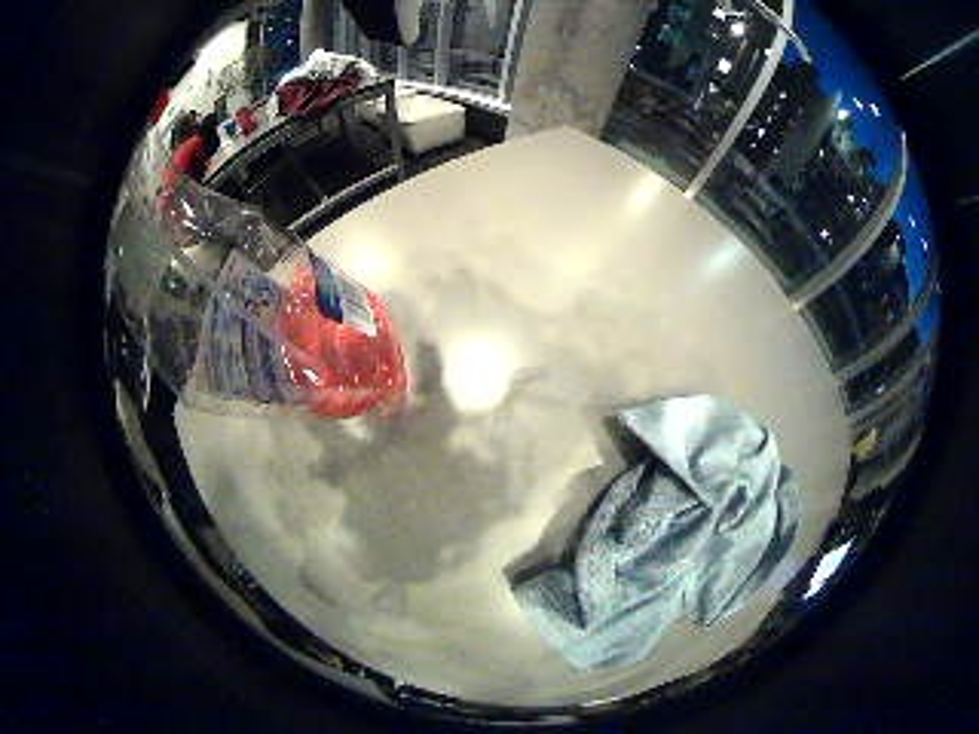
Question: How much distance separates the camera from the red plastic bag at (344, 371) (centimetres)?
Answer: 8.5

